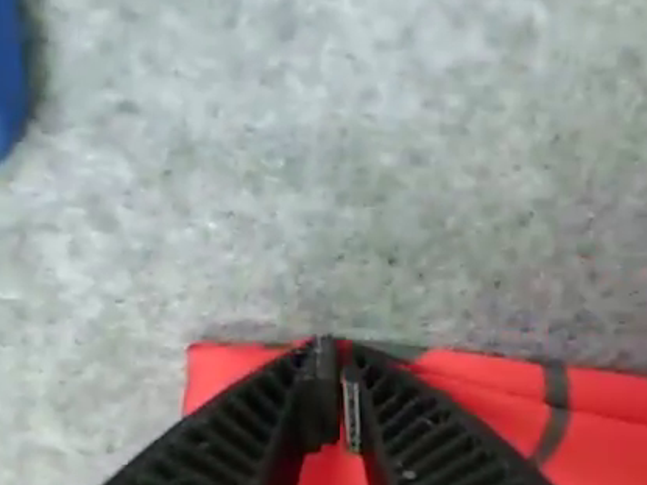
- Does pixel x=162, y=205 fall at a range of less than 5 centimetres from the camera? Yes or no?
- no
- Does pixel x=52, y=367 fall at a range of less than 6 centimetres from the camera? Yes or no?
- no
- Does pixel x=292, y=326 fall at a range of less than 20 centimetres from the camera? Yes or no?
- yes
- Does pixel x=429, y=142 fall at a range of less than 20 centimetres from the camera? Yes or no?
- yes
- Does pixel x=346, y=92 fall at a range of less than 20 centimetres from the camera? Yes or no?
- yes
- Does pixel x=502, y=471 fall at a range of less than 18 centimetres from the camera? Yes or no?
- yes
